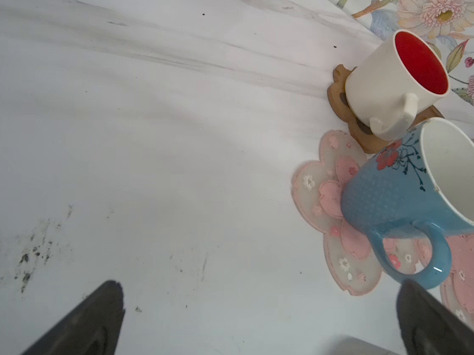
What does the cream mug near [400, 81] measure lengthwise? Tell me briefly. Probably 11.2 centimeters.
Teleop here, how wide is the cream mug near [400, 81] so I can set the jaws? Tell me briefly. Somewhere near 7.8 centimeters.
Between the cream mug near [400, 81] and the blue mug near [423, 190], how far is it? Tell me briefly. Around 12.9 centimeters.
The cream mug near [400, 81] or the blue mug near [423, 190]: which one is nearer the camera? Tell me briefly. I'd say the blue mug.
